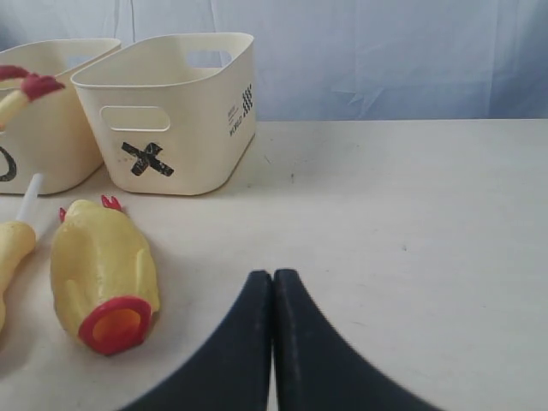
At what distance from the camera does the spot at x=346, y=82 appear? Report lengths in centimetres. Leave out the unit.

76.3

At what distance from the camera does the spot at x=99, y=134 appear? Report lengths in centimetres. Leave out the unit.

48.4

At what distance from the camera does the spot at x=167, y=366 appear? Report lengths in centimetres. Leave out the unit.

31.9

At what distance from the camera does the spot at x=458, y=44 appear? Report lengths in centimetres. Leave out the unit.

69.0

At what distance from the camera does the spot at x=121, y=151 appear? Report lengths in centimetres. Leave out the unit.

49.0

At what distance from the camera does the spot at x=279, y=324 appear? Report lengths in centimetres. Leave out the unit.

9.0

